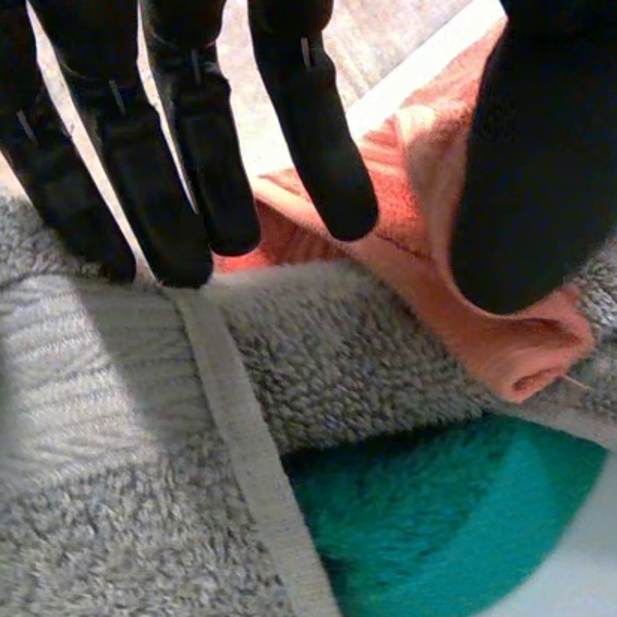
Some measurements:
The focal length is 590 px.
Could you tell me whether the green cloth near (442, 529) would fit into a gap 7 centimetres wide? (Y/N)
Y
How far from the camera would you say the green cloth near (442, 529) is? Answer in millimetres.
It's about 108 millimetres away.
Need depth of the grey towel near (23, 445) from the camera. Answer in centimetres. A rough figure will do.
I'd estimate 10 centimetres.
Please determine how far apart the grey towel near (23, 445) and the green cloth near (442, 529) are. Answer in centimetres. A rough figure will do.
8 centimetres
